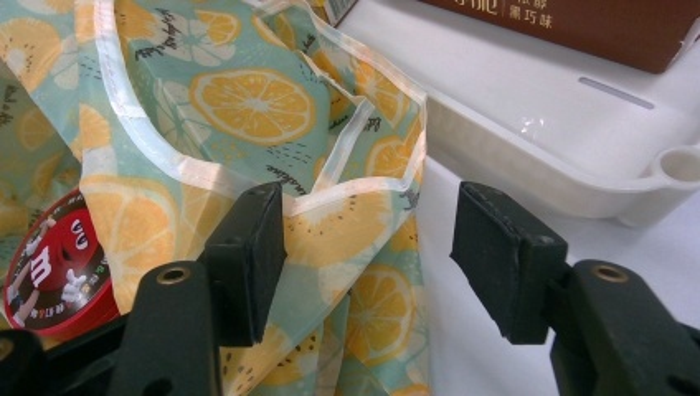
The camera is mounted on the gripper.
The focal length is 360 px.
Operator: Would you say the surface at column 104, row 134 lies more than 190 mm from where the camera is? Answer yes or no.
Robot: no
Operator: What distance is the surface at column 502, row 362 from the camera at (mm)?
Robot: Approximately 140 mm.
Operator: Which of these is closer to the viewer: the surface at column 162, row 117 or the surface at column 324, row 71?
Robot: The surface at column 162, row 117 is closer.
